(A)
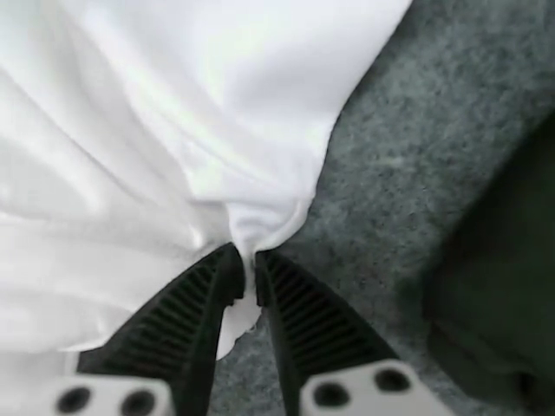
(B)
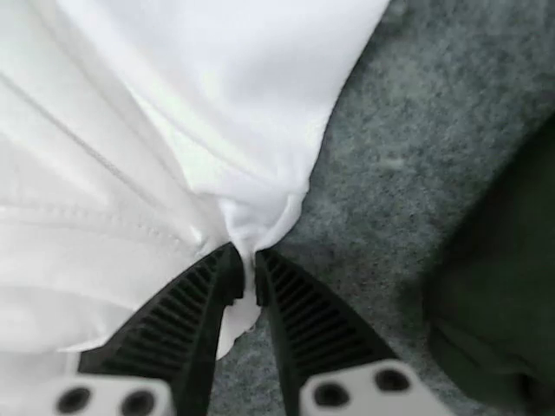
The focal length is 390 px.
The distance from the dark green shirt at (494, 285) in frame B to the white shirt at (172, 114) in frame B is 9 centimeters.
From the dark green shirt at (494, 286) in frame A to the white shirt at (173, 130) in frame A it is 9 centimeters.
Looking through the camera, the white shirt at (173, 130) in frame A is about 10 centimeters away.
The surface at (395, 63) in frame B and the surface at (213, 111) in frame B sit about 5 centimeters from each other.
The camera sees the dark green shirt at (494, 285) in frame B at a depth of 9 centimeters.
